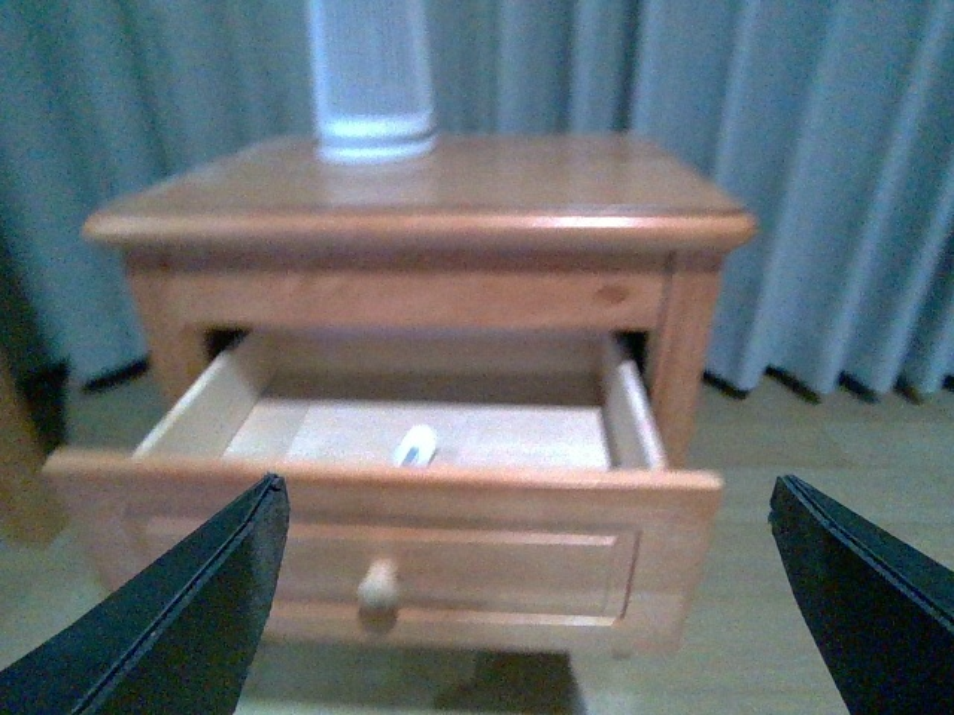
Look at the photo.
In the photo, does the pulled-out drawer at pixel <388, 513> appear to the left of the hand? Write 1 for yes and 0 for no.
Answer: 1
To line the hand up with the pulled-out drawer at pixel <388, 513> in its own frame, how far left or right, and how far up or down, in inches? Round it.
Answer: Left 2 in, down 6 in.
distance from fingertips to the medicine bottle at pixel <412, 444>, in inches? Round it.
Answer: Roughly 15 in.
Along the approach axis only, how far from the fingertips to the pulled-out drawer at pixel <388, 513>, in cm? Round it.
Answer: Roughly 16 cm.
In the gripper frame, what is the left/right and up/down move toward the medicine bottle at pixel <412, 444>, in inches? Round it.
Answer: Left 2 in, down 9 in.
